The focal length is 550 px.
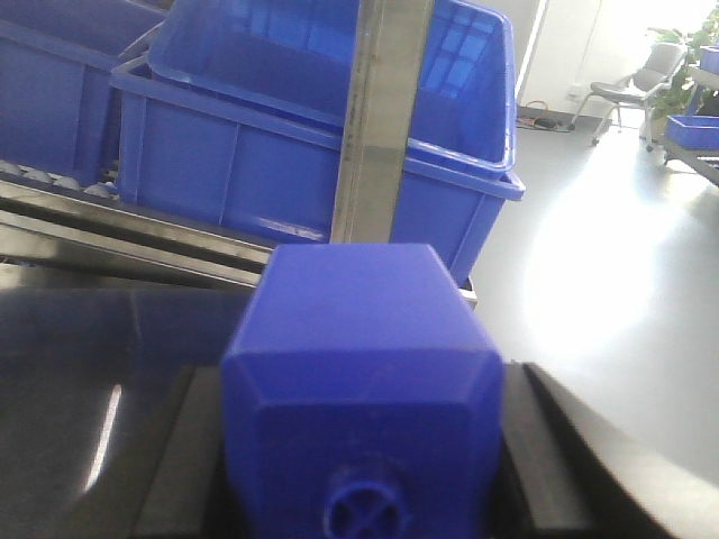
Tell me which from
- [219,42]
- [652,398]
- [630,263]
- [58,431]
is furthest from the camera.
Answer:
[630,263]

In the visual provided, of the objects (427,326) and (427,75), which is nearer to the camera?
(427,326)

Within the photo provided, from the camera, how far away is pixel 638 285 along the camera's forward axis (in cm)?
256.2

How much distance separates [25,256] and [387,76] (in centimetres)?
44.1

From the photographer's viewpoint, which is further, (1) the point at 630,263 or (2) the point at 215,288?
(1) the point at 630,263

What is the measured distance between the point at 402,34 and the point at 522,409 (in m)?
0.459

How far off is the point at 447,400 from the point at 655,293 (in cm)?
278.5

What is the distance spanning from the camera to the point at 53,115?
0.666m

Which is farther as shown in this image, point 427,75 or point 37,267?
point 427,75

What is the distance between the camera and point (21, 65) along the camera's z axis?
24.94 inches

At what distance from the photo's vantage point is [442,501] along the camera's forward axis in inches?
3.03

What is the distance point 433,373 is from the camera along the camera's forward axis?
0.238 ft

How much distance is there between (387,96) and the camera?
521 mm

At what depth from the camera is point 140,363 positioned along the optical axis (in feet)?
1.660

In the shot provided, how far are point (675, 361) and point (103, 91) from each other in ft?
6.958

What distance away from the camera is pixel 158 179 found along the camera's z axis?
64.7 cm

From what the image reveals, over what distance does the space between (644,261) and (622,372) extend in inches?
41.59

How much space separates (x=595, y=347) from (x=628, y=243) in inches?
45.13

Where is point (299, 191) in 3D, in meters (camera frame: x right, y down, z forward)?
(-0.070, -0.071, 0.652)

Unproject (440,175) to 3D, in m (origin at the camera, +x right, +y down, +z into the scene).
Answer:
(0.092, -0.086, 0.624)

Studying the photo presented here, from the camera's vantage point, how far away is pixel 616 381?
6.252 ft

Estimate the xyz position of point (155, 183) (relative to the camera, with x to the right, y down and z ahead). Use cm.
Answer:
(-23.7, -8.0, 64.9)

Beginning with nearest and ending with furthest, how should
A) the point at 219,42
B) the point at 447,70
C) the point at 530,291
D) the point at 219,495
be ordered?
the point at 219,495, the point at 219,42, the point at 447,70, the point at 530,291
